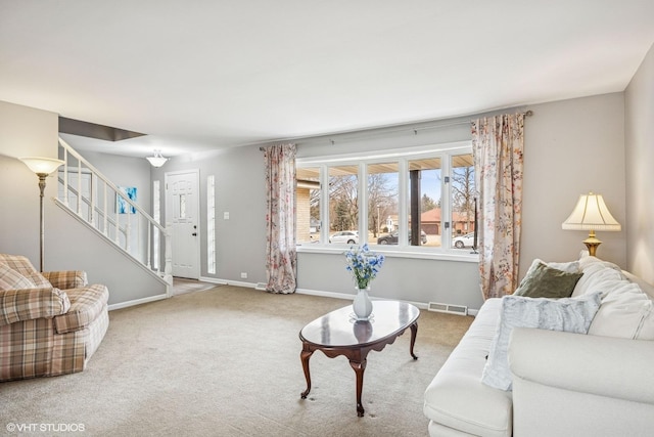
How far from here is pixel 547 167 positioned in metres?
3.90

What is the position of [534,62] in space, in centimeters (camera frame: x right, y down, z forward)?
(162, -121, 289)

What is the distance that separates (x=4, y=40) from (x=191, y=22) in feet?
4.52

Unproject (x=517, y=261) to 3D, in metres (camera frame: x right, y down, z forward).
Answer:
(2.05, 0.46, 3.98)

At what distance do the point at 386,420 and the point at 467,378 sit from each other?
0.75m

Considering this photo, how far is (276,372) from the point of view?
9.20ft

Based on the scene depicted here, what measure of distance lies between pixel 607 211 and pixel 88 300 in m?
4.50

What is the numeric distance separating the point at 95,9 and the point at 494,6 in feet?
7.46

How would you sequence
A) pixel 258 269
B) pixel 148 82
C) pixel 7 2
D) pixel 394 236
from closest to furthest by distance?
pixel 7 2
pixel 148 82
pixel 394 236
pixel 258 269

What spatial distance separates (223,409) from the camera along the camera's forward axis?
226cm

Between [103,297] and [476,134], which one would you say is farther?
[476,134]

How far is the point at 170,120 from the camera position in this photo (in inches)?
179

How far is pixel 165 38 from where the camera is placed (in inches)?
97.0

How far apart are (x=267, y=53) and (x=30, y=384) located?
2903 mm

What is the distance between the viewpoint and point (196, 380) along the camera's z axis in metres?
2.67

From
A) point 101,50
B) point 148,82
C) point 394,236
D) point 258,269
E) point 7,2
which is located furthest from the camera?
point 258,269

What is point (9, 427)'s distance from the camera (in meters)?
2.09

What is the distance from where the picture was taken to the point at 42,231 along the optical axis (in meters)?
3.93

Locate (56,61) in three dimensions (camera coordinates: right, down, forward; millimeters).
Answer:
(-2092, -1210, 2865)

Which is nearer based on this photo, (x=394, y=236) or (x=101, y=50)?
(x=101, y=50)

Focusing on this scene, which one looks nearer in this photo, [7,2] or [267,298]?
[7,2]

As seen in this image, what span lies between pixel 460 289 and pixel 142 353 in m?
3.43

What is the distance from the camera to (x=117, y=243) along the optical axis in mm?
4863
